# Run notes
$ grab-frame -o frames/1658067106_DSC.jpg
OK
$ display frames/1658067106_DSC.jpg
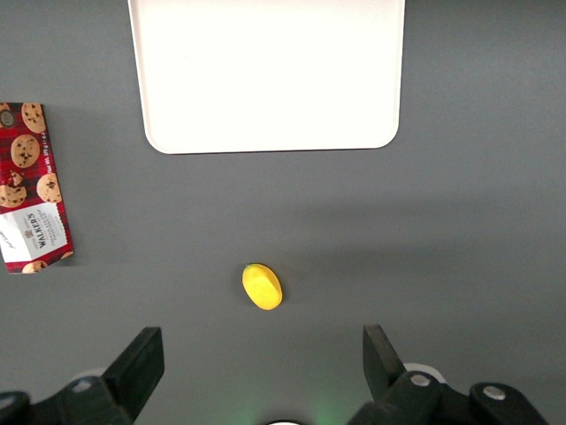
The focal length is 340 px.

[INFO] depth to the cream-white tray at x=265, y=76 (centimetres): 49.5
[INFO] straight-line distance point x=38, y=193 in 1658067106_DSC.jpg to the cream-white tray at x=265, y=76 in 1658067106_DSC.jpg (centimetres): 36.8
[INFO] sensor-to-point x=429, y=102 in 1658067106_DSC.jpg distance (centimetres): 50.5
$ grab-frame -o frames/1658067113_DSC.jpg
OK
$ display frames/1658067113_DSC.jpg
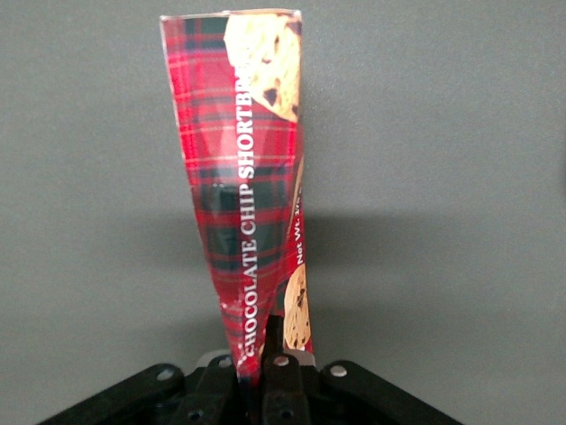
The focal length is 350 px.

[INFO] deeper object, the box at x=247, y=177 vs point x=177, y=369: point x=177, y=369
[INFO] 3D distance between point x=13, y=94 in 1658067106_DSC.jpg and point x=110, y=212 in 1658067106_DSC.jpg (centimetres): 21.3
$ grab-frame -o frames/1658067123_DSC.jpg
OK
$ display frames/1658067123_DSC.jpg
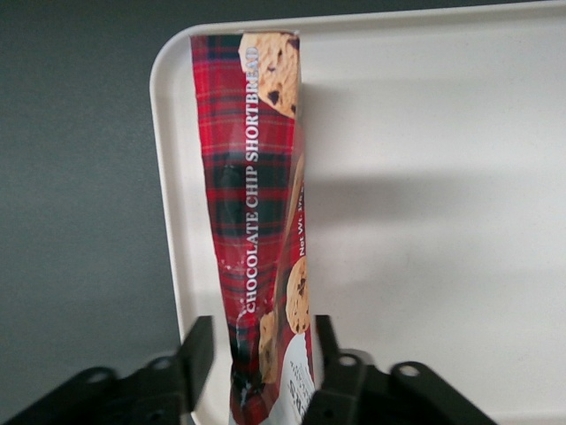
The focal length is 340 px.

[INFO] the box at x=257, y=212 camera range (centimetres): 10.1
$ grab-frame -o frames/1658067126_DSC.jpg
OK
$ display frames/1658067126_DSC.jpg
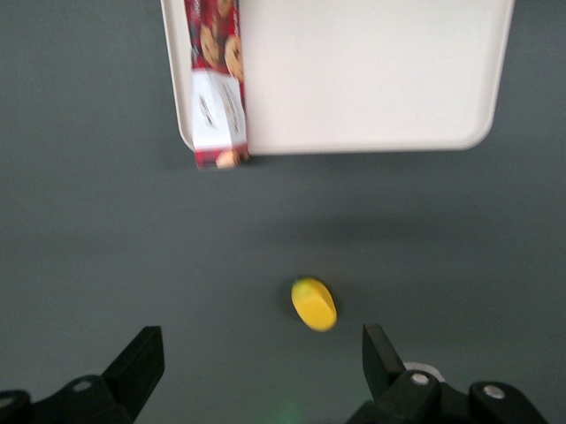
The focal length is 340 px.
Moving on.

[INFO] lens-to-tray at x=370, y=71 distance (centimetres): 38.1
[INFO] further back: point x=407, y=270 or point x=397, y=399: point x=407, y=270
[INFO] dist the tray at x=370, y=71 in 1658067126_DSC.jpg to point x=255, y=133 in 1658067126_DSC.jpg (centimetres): 14.8
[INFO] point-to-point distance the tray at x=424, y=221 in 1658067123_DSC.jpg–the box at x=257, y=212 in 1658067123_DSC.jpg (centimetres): 12.6
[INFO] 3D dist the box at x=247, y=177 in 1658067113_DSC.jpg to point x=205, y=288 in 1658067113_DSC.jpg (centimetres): 11.7
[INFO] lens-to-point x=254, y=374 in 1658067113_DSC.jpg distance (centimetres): 10.4
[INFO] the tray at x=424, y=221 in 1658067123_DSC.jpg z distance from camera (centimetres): 19.2
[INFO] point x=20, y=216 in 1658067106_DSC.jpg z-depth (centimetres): 46.3
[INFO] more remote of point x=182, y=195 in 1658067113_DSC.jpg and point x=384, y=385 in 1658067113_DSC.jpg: point x=182, y=195 in 1658067113_DSC.jpg
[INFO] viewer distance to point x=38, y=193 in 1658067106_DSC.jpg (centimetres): 49.0
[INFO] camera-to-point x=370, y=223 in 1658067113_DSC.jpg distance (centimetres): 17.7
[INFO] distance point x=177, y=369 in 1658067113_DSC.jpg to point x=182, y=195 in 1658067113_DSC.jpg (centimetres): 9.0
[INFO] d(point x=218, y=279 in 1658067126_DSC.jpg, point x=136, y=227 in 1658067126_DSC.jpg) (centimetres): 13.0
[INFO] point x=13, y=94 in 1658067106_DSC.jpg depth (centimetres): 49.5
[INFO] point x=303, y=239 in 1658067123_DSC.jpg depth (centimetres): 13.4
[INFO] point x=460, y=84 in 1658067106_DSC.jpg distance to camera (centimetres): 49.8
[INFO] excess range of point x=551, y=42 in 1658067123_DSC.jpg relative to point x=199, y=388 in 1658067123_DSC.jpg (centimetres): 4.4
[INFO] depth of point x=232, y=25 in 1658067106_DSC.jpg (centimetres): 47.8
